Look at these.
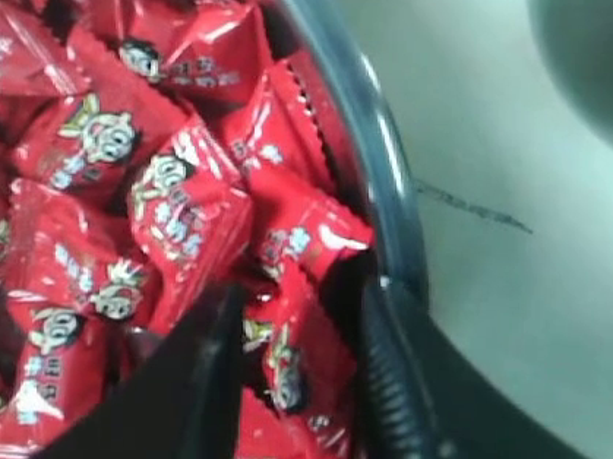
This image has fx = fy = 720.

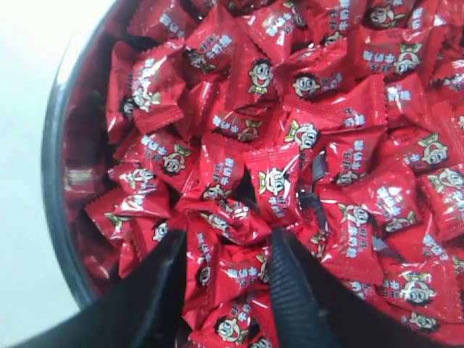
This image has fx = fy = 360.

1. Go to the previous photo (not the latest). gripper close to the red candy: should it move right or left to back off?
right
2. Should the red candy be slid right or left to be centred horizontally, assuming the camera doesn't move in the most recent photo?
left
